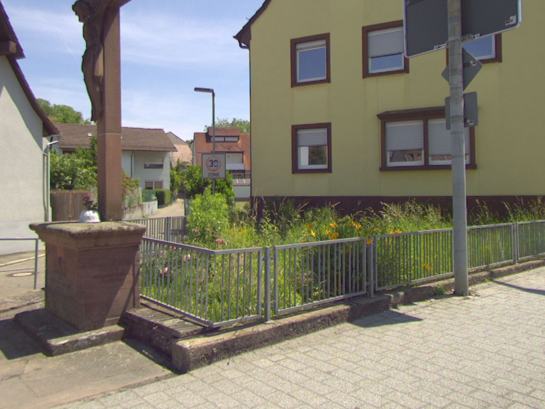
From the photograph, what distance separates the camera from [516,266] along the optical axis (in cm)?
777

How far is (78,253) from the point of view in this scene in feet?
48.8

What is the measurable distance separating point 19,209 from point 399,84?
41.5 ft

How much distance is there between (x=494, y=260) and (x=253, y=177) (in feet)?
32.6

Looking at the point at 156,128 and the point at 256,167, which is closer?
the point at 256,167

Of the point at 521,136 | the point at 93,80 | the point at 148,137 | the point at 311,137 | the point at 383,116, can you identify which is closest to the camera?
the point at 93,80

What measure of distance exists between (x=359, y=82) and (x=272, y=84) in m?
3.02

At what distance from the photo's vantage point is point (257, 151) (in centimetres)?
1657

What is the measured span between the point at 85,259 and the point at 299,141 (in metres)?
7.81

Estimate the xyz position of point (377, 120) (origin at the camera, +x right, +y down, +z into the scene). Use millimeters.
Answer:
(3213, -2530, 14861)

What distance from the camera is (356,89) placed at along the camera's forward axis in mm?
15087

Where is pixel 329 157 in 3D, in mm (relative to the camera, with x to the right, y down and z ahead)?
(1827, -1497, 15692)

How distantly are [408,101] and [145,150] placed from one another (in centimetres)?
4686

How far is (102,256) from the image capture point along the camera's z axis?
554 inches

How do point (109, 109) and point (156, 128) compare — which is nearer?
point (109, 109)

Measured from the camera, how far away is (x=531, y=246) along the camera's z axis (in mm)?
8536

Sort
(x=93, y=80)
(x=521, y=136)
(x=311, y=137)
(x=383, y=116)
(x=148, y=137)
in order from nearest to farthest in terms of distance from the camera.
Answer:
(x=93, y=80), (x=521, y=136), (x=383, y=116), (x=311, y=137), (x=148, y=137)

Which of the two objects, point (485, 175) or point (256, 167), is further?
point (256, 167)

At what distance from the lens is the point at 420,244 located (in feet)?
22.3

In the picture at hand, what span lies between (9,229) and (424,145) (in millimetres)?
13086

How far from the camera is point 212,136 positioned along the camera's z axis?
78.1 meters

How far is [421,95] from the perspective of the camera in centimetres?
1432

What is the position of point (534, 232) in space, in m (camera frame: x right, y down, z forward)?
(4.47, 0.44, 8.59)
